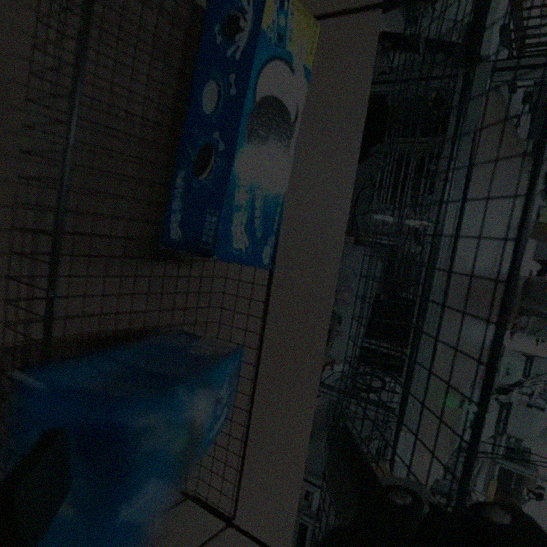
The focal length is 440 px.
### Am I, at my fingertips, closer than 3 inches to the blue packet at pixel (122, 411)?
yes

